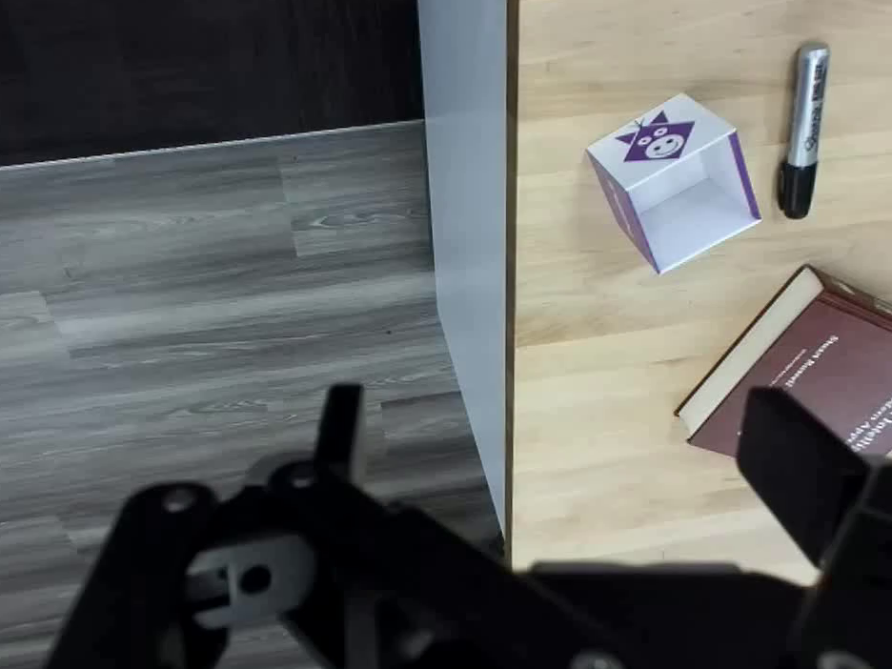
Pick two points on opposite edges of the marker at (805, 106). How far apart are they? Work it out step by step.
True span ≈ 14.0 cm
Endpoints: (790, 219), (814, 42)
Apparent span = √((814 - 790)² + (219 - 42)²) = 179 px
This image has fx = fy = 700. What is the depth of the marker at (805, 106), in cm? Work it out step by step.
Depth = focal length × true span / apparent span = 700 × 14.0 / 179 = 54.7 cm
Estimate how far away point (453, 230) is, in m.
1.022
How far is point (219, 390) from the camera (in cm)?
175.4
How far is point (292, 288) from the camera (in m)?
1.608
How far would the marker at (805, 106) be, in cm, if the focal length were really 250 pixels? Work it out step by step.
Depth = focal length × true span / apparent span = 250 × 14.0 / 179 = 19.6 cm
